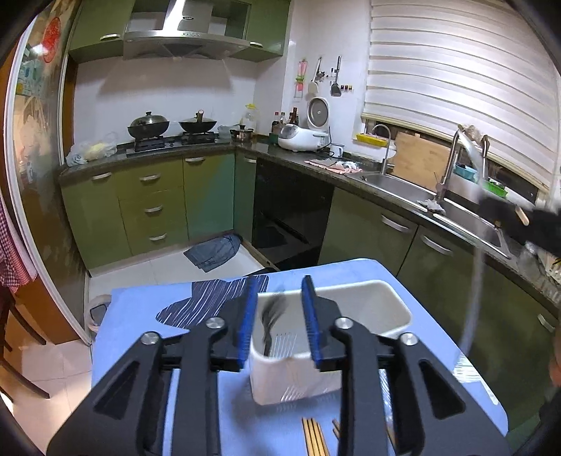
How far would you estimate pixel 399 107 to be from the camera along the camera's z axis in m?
1.070

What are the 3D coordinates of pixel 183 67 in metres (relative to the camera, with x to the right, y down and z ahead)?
(-0.815, -1.389, 1.326)

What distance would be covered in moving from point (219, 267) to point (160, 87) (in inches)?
62.09

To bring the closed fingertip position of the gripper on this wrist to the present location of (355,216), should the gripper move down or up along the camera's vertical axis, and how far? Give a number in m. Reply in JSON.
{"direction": "up", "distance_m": 0.091}

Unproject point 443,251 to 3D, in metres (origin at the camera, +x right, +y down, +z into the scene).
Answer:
(0.556, 0.073, 0.571)

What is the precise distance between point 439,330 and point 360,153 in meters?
1.268

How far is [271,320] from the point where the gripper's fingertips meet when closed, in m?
0.071

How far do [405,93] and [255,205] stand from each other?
1.285m

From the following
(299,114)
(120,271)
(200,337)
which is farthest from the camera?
(299,114)

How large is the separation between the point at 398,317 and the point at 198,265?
1506mm

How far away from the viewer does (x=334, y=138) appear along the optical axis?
143.7 centimetres

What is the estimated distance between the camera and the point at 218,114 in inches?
69.59

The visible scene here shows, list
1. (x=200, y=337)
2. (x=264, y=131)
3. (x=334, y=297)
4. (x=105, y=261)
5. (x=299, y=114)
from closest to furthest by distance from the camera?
(x=200, y=337) < (x=334, y=297) < (x=105, y=261) < (x=299, y=114) < (x=264, y=131)

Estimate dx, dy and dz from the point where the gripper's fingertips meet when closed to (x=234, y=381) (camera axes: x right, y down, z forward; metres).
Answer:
(-0.058, 0.165, 0.100)

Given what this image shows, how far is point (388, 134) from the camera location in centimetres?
121.6

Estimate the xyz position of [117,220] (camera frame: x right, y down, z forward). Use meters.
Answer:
(-1.063, -0.061, 1.139)

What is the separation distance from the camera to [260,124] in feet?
6.244

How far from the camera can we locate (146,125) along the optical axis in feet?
3.631

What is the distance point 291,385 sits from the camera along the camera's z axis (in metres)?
0.162

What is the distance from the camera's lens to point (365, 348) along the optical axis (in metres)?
0.061

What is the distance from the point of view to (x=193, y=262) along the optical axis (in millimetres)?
1514

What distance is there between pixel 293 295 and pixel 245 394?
0.168 m

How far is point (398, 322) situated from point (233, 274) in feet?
4.606

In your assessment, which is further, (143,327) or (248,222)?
(248,222)

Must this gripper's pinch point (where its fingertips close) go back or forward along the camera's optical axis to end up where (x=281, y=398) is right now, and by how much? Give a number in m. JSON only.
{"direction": "forward", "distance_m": 0.060}

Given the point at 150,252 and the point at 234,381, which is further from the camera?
the point at 150,252

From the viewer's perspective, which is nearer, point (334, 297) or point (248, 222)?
point (334, 297)
